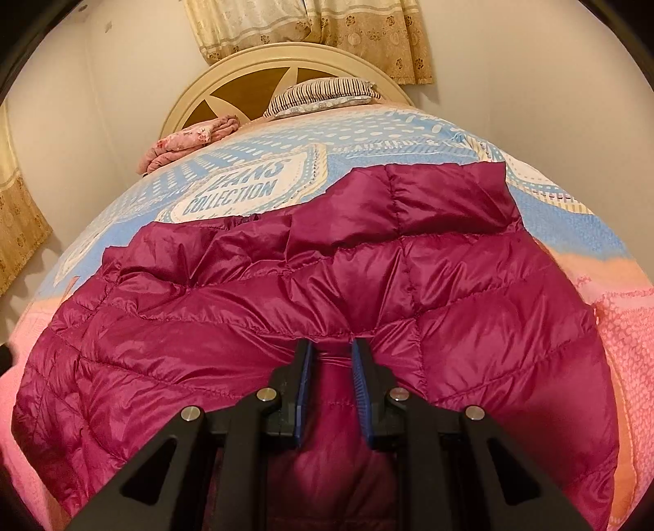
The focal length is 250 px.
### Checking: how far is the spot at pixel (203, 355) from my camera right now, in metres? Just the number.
0.108

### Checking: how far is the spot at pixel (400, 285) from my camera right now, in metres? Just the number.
0.116

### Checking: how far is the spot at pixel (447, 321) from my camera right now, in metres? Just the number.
0.102

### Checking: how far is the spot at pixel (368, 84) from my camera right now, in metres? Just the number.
1.068

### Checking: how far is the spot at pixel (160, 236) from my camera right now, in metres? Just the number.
0.171

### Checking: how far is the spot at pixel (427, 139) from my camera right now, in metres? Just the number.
0.405

